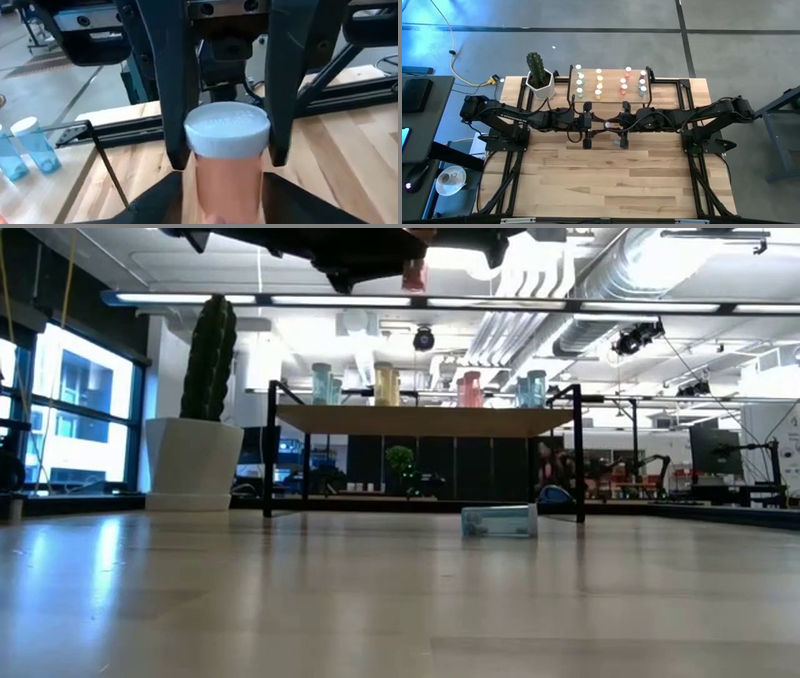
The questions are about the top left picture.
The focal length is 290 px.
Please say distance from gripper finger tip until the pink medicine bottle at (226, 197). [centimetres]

0.5cm

